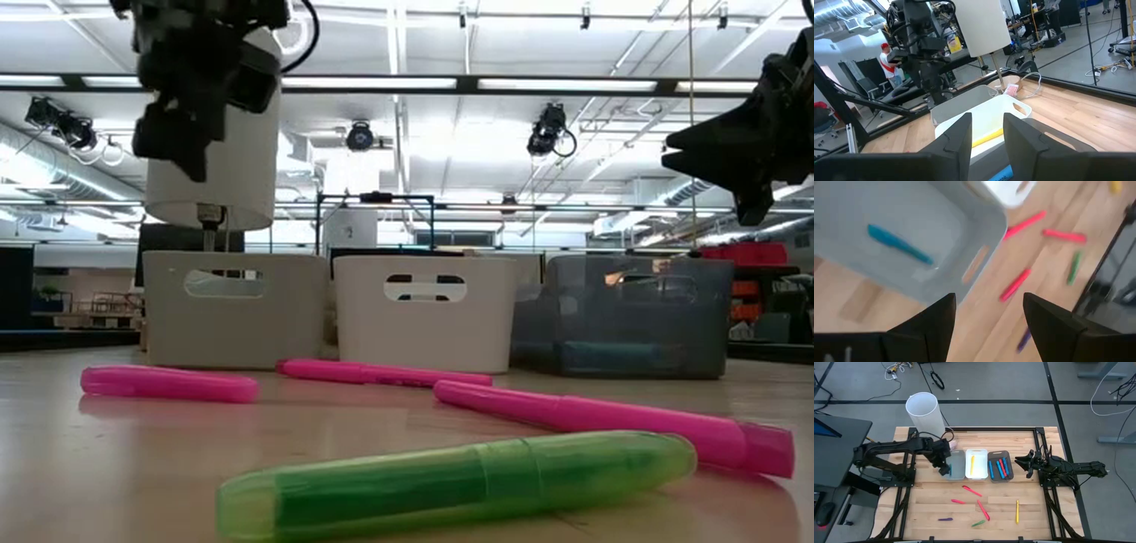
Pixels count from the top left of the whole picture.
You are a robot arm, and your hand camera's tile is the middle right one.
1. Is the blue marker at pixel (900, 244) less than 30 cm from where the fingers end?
Yes
